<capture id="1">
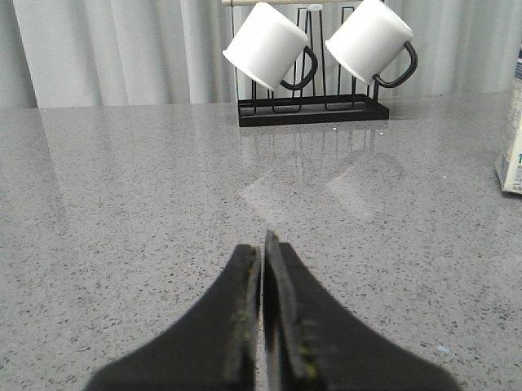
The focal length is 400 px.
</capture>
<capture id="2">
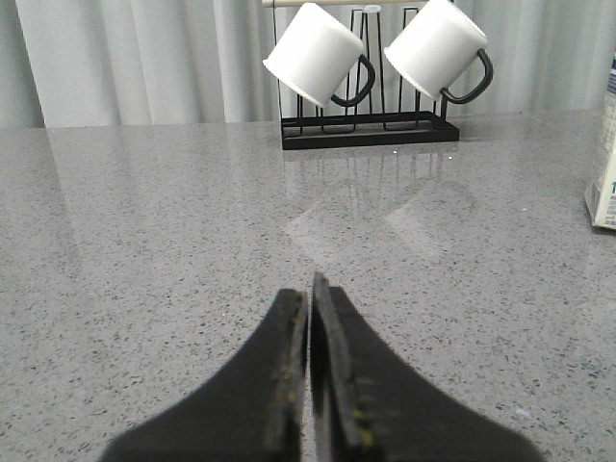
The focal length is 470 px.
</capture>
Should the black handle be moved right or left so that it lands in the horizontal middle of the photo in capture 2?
Left
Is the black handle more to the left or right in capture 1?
Right
